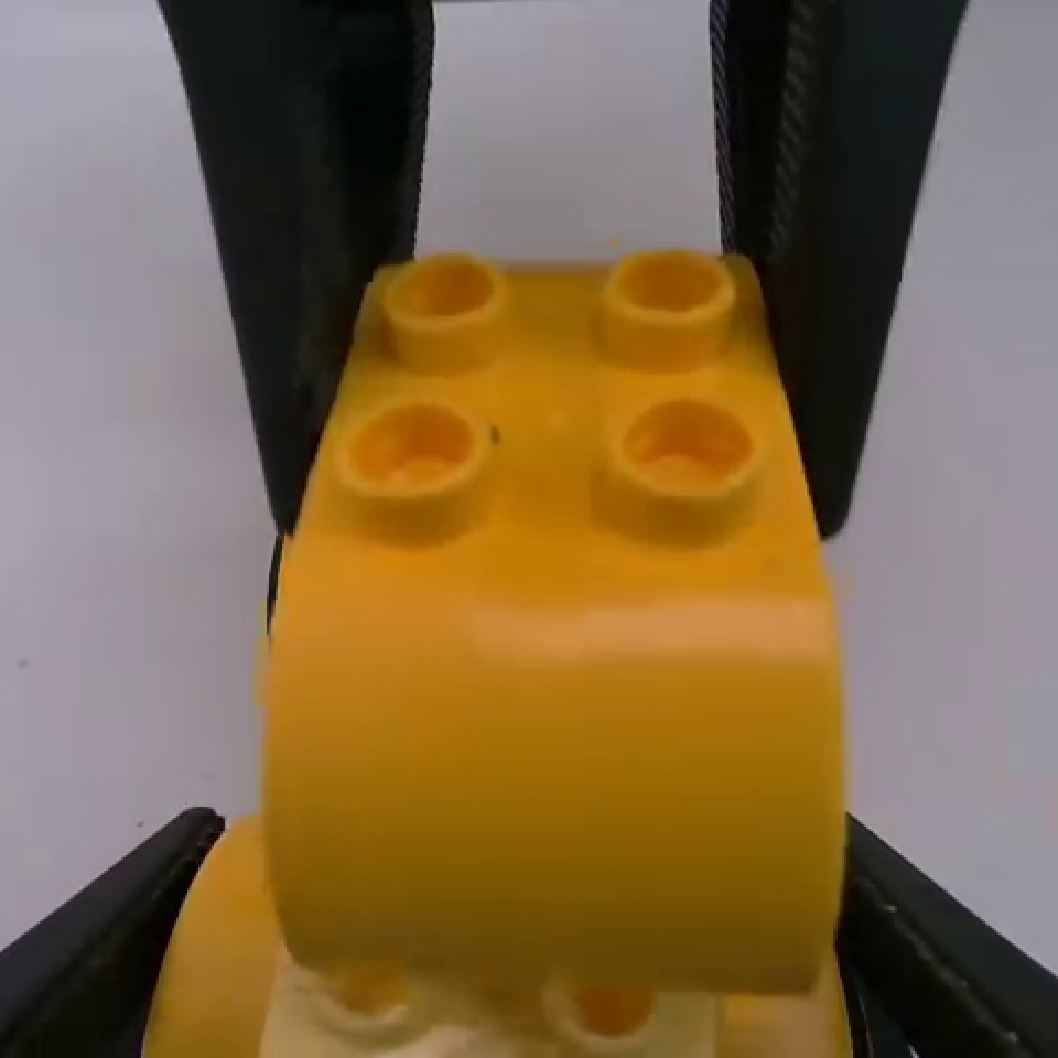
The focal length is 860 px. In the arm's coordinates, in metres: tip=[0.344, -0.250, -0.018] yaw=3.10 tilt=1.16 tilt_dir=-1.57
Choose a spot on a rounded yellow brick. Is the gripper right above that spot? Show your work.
Rounded yellow brick: at (545, 752)
Spot straight below the gripper: (501, 849)
Gap right in the picture ≈ 0.008 m
Gap up in the picture ≈ -0.014 m, after correcting for the viewing angle (in raw pixels, the point is above the landing spot)
Picture right, in the arm's axes = (cos(yaw), sin(yaw)) = (cos(3.10), sin(3.10)) = (-0.999, 0.042)
Picture up, in the arm's axes = (-sin(yaw), cos(yaw)) = (-0.042, -0.999)
Move = gap right × picture right + gap up × picture up = 0.008 × (-0.999, 0.042) + (-0.014) × (-0.042, -0.999) = (-0.007, 0.014) m
New position = tip + move = (0.344, -0.250) + (-0.007, 0.014) = (0.337, -0.236) m
Length of the move = √((-0.007)² + 0.014²) = 0.016 m
Lined up (within 0.02 m)? 0.016 < 0.02, so yes
